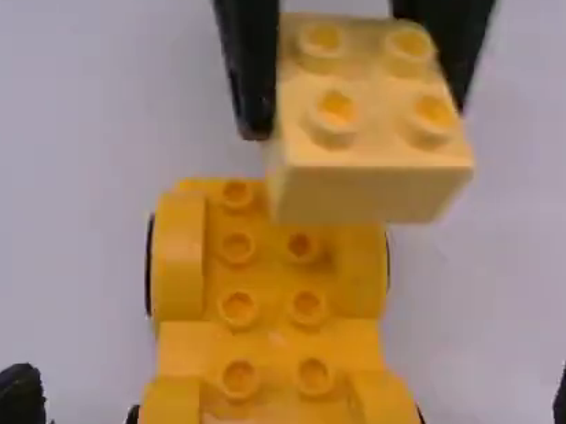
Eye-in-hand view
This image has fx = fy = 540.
Prompt: In the wrist camera's image, what's the vertical gap between the paler yellow block at <367, 146> and the gripper's pointing direction (cm)?
Response: 4.2 centimetres up

Prompt: How far does the hand have to reach forward to get level with the paler yellow block at <367, 146> (cm)?
Response: 1.2 centimetres

Prompt: which way to nudge the arm for the paler yellow block at <367, 146>, left or right
Response: right

